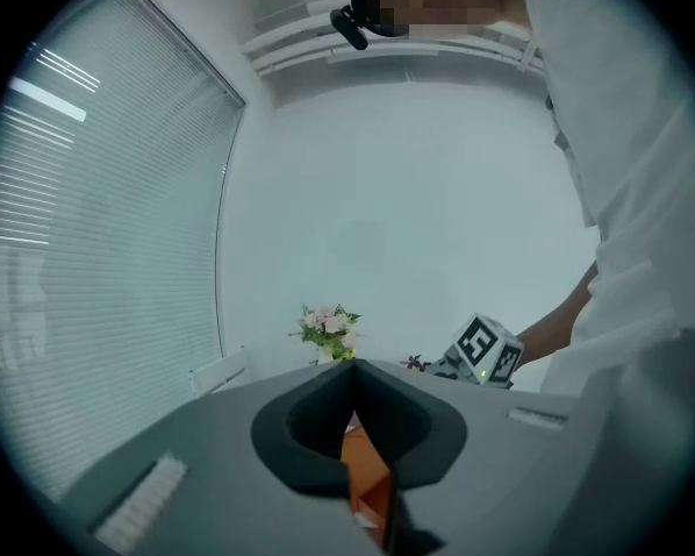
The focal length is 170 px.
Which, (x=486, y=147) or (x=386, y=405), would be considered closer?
(x=386, y=405)

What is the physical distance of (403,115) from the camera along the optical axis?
0.655 metres

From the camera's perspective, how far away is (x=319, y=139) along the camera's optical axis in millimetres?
718

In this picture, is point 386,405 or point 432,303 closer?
point 386,405

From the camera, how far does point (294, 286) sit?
0.746m

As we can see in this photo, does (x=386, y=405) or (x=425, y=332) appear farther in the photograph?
(x=425, y=332)

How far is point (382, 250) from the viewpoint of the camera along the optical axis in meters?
0.689

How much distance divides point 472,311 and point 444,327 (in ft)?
0.462

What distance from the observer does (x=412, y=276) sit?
67.2 centimetres

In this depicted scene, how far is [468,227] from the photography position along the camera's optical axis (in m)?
0.629

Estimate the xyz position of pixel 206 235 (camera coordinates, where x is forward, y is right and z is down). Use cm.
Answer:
(62.6, -60.2, -17.7)

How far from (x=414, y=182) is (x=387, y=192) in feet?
0.420

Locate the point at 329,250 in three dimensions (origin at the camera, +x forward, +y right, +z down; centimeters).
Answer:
(72.0, -7.5, -11.4)

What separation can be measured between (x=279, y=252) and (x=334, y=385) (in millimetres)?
751

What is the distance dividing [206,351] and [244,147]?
1.008m

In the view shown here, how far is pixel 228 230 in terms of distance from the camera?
0.727 m

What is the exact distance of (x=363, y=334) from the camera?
70.7cm

